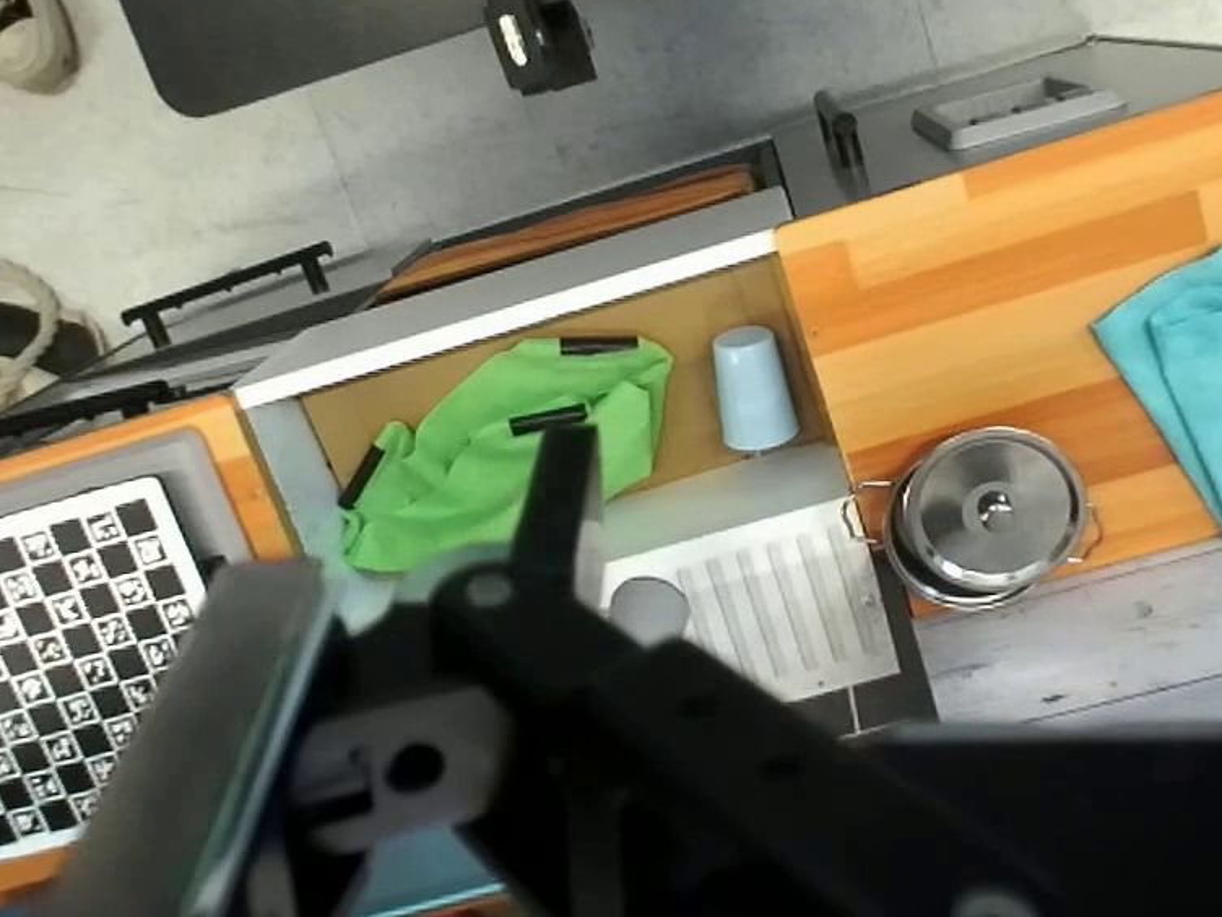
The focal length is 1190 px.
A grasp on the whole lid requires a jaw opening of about 3.8 in.
